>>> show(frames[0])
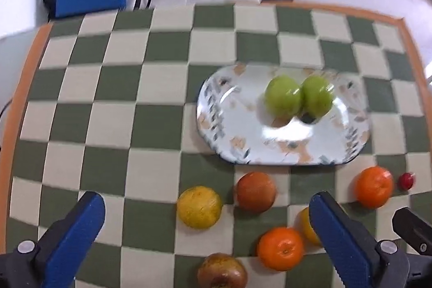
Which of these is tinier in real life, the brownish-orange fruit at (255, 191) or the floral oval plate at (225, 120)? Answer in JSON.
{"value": "brownish-orange fruit"}

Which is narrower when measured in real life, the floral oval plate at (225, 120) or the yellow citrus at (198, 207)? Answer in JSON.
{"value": "yellow citrus"}

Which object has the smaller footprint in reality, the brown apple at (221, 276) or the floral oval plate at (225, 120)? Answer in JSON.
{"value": "brown apple"}

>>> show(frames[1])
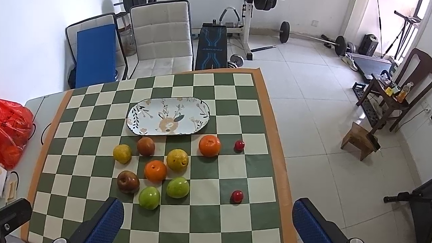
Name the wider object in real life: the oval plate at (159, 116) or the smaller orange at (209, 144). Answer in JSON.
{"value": "oval plate"}

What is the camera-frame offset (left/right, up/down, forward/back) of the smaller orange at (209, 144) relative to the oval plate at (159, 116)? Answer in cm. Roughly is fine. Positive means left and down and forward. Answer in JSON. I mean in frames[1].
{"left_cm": -17, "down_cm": 9, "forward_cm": -11}

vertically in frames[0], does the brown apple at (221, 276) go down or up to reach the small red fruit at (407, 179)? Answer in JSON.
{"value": "up"}

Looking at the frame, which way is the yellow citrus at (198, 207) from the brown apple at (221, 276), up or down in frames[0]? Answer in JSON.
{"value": "up"}

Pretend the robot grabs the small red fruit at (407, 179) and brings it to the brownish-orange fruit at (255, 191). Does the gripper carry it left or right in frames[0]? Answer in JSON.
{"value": "left"}

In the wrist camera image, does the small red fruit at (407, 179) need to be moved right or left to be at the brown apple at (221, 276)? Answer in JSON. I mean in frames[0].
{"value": "left"}

